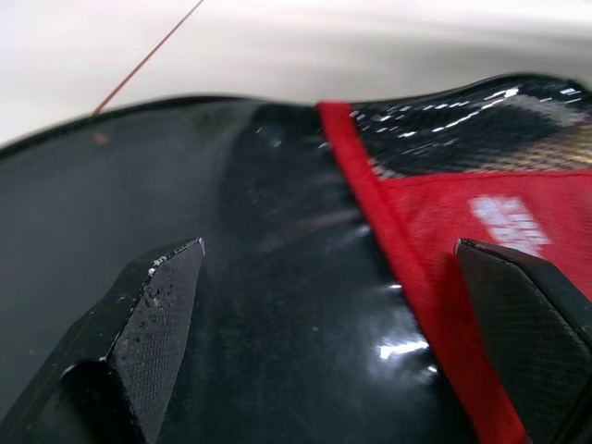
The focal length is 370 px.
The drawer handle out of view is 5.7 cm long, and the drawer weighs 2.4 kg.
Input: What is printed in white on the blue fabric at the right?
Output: The fabric is red, not blue; the white print is too blurry to read.
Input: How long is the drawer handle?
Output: The drawer handle is 5.7 cm long.
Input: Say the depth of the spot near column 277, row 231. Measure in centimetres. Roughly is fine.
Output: The depth is 12 cm.
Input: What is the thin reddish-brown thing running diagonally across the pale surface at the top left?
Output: A thin line.
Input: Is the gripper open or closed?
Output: It's open.
